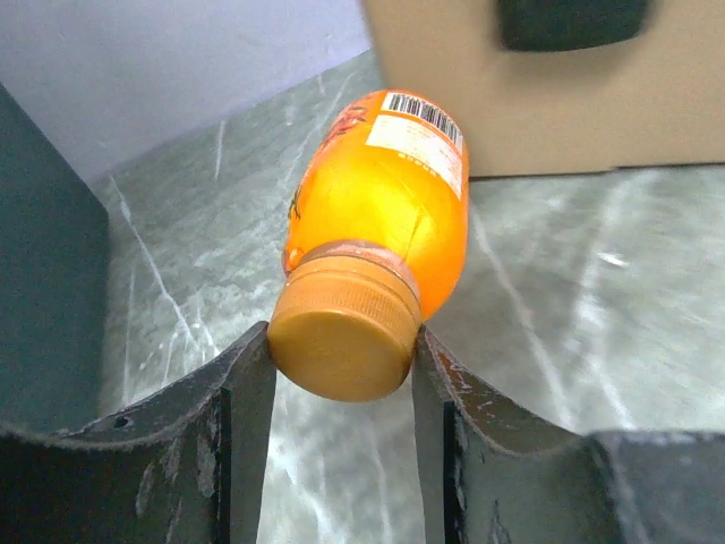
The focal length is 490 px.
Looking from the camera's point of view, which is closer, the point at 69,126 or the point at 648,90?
the point at 648,90

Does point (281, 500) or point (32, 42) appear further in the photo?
point (32, 42)

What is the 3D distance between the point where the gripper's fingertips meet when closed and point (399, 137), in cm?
6.3

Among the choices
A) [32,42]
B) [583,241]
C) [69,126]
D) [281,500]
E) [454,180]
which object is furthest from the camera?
[69,126]

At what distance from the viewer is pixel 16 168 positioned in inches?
9.60

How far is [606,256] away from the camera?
22.6 cm

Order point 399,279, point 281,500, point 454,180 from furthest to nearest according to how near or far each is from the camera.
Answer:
point 281,500, point 454,180, point 399,279

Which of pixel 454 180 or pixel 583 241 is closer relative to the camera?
pixel 454 180

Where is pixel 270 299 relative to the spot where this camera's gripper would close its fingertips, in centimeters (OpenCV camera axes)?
(-4.4, -0.4, 11.0)

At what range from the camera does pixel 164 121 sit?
367 millimetres

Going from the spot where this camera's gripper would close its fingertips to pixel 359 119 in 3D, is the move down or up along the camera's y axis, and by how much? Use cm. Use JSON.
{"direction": "up", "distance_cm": 7.0}

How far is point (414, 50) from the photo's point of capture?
20.1 centimetres

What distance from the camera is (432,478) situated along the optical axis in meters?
0.102

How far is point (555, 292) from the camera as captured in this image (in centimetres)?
22.2

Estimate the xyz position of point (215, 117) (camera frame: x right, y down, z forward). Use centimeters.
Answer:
(-11.2, -11.8, 37.6)

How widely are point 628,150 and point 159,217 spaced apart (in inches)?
10.93

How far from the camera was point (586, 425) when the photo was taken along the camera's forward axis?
186 mm

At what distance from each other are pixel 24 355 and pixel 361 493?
15.0cm

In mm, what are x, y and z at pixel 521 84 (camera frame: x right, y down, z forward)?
(68, -80, 207)

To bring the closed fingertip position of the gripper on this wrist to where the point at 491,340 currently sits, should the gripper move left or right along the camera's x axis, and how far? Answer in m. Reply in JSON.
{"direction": "right", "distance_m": 0.061}

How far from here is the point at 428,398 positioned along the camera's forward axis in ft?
0.359

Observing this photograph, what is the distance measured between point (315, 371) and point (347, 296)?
27 mm

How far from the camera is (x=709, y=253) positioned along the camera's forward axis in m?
0.215

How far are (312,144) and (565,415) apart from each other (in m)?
0.229

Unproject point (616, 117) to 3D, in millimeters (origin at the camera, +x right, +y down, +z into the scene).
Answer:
(114, -69, 217)

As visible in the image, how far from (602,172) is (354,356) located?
19.6 cm

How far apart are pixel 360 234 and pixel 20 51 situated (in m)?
0.302
